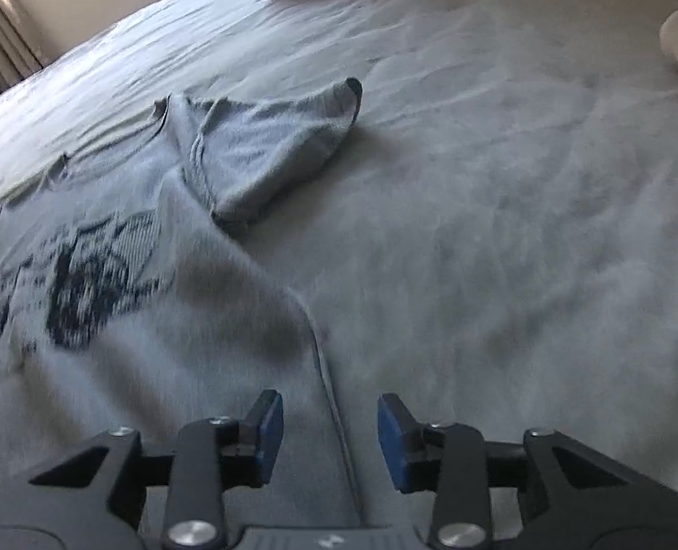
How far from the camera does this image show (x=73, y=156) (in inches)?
19.24

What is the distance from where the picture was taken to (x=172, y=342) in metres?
0.230

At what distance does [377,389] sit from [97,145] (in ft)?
1.554

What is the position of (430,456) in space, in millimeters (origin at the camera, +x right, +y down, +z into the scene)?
(19, 38, 90)

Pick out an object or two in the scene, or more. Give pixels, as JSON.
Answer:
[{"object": "sleeve", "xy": [262, 160]}]

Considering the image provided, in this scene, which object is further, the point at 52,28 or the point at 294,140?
the point at 52,28

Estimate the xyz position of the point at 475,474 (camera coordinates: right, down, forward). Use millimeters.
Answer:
(24, 34, 71)

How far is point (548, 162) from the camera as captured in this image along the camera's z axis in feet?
0.760

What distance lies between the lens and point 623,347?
15.5 cm

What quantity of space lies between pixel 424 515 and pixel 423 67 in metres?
0.327

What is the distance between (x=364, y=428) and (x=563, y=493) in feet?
0.382

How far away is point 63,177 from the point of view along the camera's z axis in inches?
17.87

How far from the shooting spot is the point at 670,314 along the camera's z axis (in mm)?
155

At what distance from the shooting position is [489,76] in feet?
1.010

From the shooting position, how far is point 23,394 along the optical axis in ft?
0.805

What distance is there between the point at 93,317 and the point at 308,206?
15.7 cm

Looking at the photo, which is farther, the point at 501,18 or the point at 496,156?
the point at 501,18
